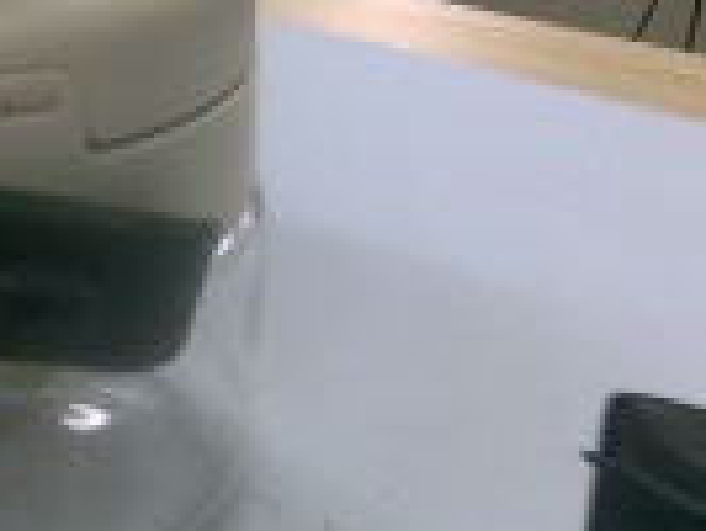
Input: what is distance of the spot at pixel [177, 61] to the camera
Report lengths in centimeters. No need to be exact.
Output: 16 cm
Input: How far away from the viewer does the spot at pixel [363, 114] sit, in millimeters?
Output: 382 mm
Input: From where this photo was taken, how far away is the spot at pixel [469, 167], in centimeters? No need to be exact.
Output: 36 cm
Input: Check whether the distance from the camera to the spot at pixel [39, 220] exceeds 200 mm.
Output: no
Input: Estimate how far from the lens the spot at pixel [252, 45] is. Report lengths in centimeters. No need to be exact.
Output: 18 cm
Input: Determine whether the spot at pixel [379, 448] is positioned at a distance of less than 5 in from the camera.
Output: no
